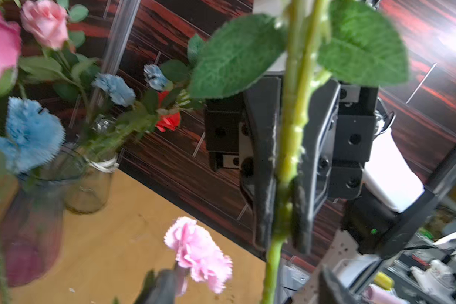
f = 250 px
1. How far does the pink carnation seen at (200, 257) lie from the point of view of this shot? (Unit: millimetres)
204 millimetres
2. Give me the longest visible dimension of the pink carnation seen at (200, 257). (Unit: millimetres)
63 millimetres
